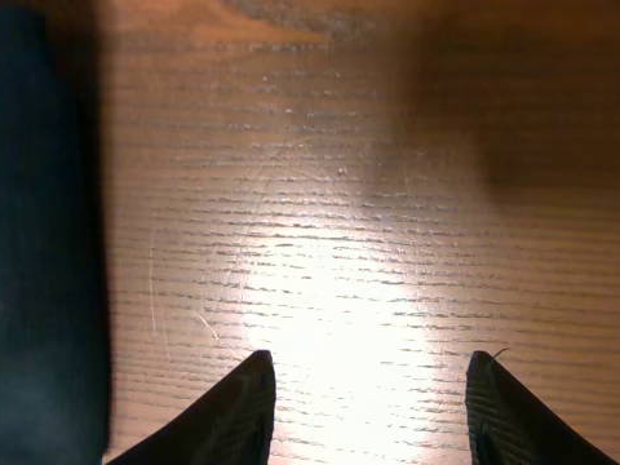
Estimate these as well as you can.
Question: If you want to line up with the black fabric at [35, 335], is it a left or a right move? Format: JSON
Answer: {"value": "left"}

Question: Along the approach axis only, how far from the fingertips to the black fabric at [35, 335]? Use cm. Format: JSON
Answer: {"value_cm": 5.3}

